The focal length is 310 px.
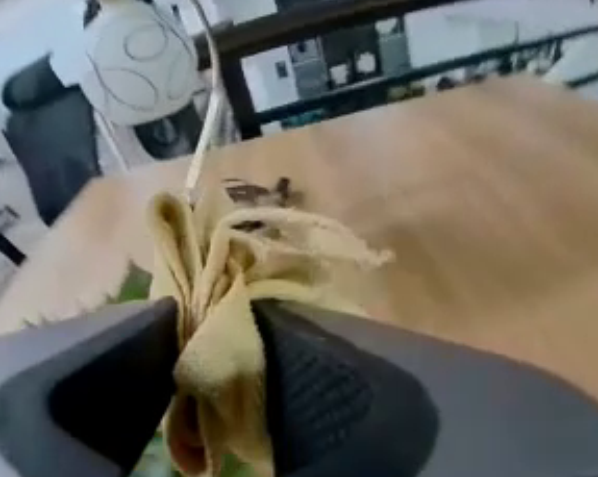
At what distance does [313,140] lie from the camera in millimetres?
640

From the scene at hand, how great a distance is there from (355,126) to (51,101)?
3.475 ft

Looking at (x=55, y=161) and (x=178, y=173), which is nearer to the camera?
(x=178, y=173)

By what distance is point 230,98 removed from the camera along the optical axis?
70.4cm

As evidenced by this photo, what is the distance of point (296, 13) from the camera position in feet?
1.953

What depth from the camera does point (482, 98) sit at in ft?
2.060

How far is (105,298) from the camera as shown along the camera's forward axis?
0.406m

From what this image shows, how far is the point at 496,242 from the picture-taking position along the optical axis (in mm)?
360

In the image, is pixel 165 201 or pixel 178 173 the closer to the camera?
pixel 165 201

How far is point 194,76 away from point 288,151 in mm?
364

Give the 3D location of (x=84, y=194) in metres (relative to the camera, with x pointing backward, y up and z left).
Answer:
(-0.675, 0.085, 0.535)

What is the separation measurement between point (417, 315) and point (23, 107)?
4.537ft

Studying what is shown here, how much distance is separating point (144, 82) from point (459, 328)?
1.213 ft

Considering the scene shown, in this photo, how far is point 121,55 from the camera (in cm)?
21.1

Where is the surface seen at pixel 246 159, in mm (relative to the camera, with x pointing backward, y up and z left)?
(-640, 163, 106)

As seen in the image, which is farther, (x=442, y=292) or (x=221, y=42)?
(x=221, y=42)

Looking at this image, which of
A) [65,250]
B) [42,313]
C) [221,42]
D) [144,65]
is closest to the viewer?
[144,65]

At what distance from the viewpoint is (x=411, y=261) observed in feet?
1.220

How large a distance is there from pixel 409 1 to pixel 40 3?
5.687m

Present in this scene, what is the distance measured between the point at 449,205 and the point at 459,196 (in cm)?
2.4

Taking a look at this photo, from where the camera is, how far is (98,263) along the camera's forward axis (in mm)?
469

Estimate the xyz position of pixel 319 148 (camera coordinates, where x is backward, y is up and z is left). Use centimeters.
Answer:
(-60.9, 17.2, -4.5)

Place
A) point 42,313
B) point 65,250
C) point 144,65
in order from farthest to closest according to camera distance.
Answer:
point 65,250, point 42,313, point 144,65
